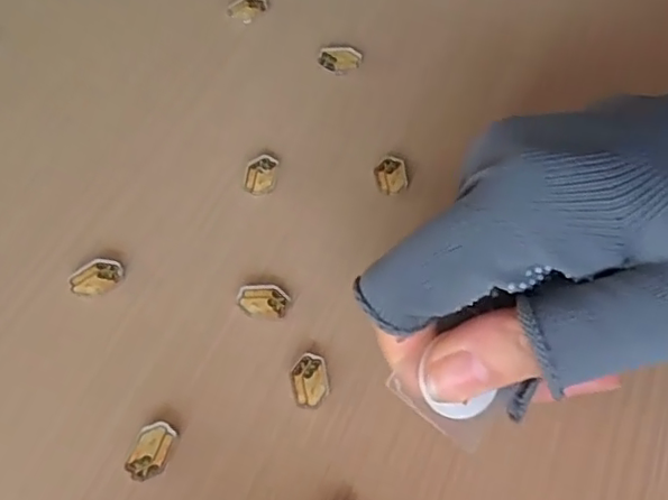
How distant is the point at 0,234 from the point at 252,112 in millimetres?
97

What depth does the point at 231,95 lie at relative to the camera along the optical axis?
251 millimetres

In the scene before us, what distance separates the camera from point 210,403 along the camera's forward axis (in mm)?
194

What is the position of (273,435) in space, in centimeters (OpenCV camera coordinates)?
(-1.7, 5.3, 19.1)

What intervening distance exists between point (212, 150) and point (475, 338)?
0.12 meters

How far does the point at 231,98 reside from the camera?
0.25 meters

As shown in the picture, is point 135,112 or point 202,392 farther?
point 135,112

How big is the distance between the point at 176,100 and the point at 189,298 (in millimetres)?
86

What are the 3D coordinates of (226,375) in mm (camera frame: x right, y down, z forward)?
(-32, 37, 198)

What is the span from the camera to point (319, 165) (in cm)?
23.8

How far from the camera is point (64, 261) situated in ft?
0.70

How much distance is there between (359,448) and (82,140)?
0.15 metres

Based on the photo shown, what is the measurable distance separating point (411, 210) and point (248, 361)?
75 mm

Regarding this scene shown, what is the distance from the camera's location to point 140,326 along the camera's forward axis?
0.20 m

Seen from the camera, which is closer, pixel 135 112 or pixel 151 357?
pixel 151 357

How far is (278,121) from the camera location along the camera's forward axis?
24.7 cm

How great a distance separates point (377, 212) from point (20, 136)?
133 mm

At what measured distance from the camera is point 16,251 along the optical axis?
215mm

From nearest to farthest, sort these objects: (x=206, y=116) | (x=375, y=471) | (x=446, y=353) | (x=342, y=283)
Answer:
(x=446, y=353)
(x=375, y=471)
(x=342, y=283)
(x=206, y=116)

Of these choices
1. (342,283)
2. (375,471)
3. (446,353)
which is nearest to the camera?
(446,353)

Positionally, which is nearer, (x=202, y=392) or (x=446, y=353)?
(x=446, y=353)

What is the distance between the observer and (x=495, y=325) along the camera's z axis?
166mm

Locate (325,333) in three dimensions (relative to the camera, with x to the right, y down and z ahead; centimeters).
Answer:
(-0.3, 2.6, 20.6)
